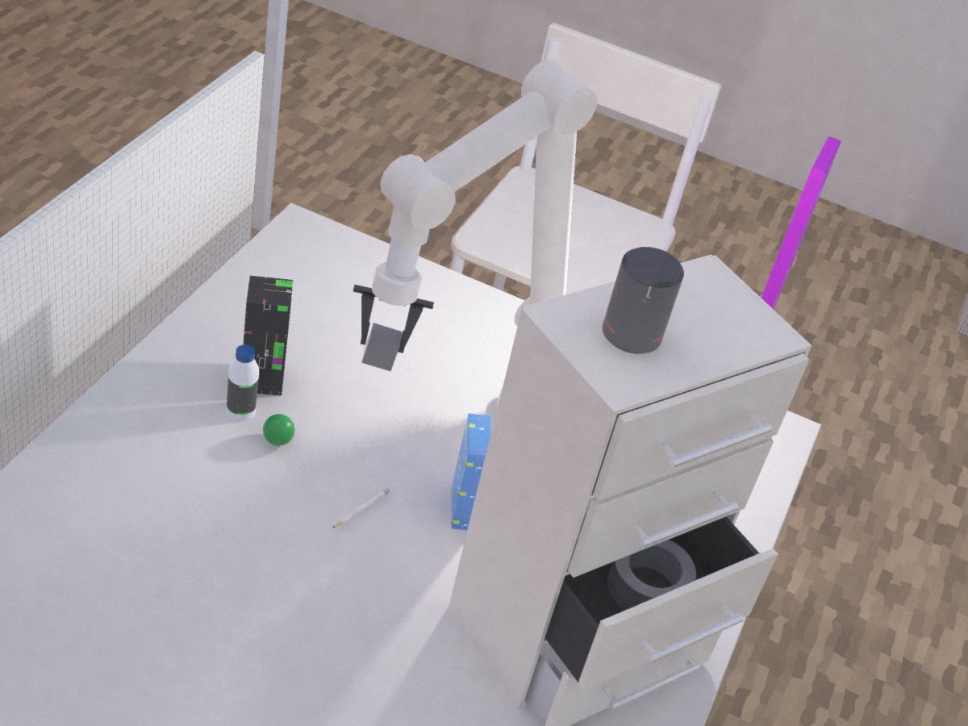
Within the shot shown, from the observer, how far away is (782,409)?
5.811 ft

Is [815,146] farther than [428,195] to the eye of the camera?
Yes

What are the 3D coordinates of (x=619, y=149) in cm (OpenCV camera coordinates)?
(43.5, -68.7, 447.5)

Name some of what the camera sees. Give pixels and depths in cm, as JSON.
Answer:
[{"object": "can", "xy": [642, 299], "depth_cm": 159.9}, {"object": "cube", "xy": [381, 347], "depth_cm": 203.8}]

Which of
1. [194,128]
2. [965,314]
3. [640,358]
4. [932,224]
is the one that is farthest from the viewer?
[932,224]

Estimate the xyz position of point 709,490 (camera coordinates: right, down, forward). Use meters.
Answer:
(0.293, 0.165, 1.807)

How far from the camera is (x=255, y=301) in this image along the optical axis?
2207 mm

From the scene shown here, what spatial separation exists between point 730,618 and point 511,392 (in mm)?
432

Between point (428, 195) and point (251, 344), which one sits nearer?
point (428, 195)

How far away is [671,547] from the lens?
6.417ft

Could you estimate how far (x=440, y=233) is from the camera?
397.0 centimetres

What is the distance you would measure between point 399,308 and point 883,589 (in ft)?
4.650

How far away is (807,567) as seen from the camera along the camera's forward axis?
3239 millimetres

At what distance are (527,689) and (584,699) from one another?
81mm

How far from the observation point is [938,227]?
435.7 cm

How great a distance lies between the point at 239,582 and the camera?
2034mm

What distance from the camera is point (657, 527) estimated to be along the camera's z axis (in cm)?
179.5

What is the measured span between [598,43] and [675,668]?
5.432 feet
